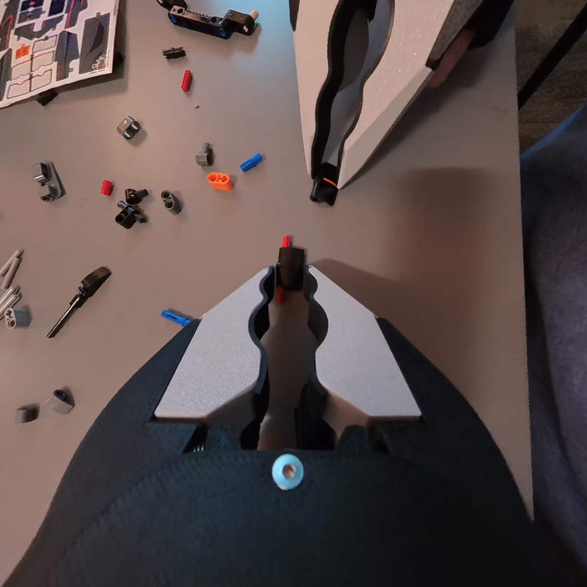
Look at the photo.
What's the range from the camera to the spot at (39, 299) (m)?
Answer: 0.178m
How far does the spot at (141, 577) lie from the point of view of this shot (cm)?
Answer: 3.7cm
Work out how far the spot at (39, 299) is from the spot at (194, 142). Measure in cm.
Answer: 15.8cm
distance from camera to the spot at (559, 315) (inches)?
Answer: 4.7in
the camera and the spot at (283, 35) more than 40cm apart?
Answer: no
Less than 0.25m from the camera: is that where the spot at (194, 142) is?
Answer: yes
